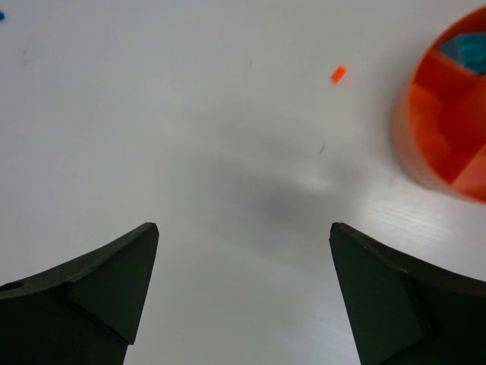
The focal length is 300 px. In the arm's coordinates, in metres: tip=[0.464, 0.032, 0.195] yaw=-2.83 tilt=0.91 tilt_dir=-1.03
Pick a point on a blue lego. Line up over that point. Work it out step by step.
Blue lego: at (466, 49)
Going straight down, the gripper lands at: (294, 209)
Offset right in the image ≈ 0.150 m
Offset up in the image ≈ 0.136 m
Image right, in the arm's axes = (cos(yaw), sin(yaw)) = (cos(-2.83), sin(-2.83)) = (-0.952, -0.307)
Image up, in the arm's axes = (-sin(yaw), cos(yaw)) = (0.307, -0.952)
Move = offset right * image right + offset up * image up = 0.150 * (-0.952, -0.307) + 0.136 * (0.307, -0.952) = (-0.101, -0.176) m
New position = tip + move = (0.464, 0.032) + (-0.101, -0.176) = (0.363, -0.144) m
Length of the move = sqrt((-0.101)^2 + (-0.176)^2) = 0.203 m
Lined up already (within 0.02 m)? 0.203 >= 0.02, so no
